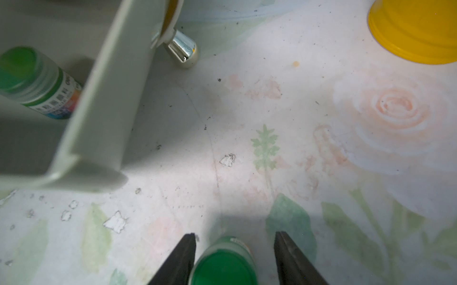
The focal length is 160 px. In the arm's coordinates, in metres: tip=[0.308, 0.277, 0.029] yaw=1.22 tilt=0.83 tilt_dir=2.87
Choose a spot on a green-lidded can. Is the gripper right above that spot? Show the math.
Green-lidded can: at (224, 266)
Spot straight below the gripper: (231, 239)
Error right in the image ≈ -0.002 m
Error up in the image ≈ -0.009 m
Image right, in the arm's axes = (cos(yaw), sin(yaw)) = (cos(1.22), sin(1.22)) = (0.344, 0.939)
Image up, in the arm's axes = (-sin(yaw), cos(yaw)) = (-0.939, 0.344)
Move = error right · image right + error up · image up = -0.002 · (0.344, 0.939) + (-0.009) · (-0.939, 0.344) = (0.008, -0.005) m
Goal = tip + move = (0.308, 0.277) + (0.008, -0.005) = (0.316, 0.272) m
Distance to move = √(0.008² + (-0.005)²) = 0.009 m
Lined up (within 0.02 m)? 0.009 < 0.02, so yes
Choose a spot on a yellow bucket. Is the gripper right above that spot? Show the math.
Yellow bucket: at (413, 27)
Spot straight below the gripper: (231, 239)
Error right in the image ≈ 0.147 m
Error up in the image ≈ 0.145 m
Image right, in the arm's axes = (cos(yaw), sin(yaw)) = (cos(1.22), sin(1.22)) = (0.344, 0.939)
Image up, in the arm's axes = (-sin(yaw), cos(yaw)) = (-0.939, 0.344)
Move = error right · image right + error up · image up = 0.147 · (0.344, 0.939) + 0.145 · (-0.939, 0.344) = (-0.086, 0.188) m
Goal = tip + move = (0.308, 0.277) + (-0.086, 0.188) = (0.222, 0.465) m
Distance to move = √((-0.086)² + 0.188²) = 0.207 m
Lined up (within 0.02 m)? 0.207 ≥ 0.02, so no
